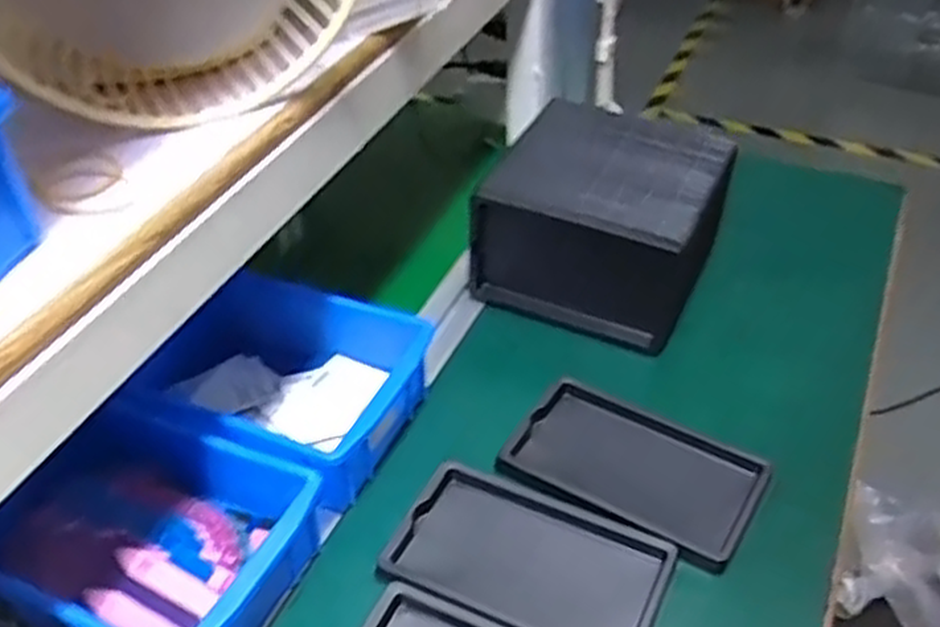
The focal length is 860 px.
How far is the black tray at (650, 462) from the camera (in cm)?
57.7
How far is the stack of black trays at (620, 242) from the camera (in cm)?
68.9
